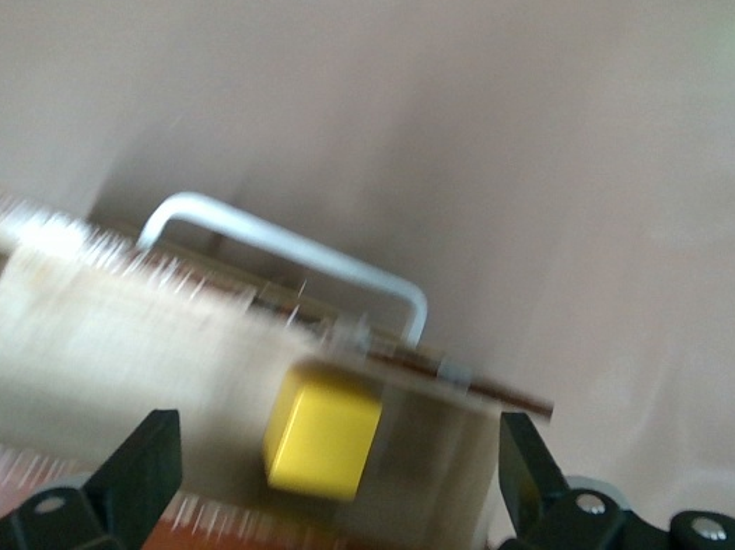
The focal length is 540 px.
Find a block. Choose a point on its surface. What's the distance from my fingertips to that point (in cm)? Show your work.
Where the fingertips would meet: at (341, 425), depth ≈ 16.4 cm
Block: at (325, 416), depth ≈ 29.2 cm
Forward = object depth − fingertip depth = 29.2 − 16.4 = 12.8 cm
Right of the fingertips ≈ -1.7 cm
Down from the fingertips ≈ 4.3 cm
Total distance = √(forward² + right² + down²) = √(12.8² + (-1.7)² + 4.3²) = 13.6 cm
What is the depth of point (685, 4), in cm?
57.8
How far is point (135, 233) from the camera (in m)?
0.425
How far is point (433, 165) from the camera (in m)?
0.497
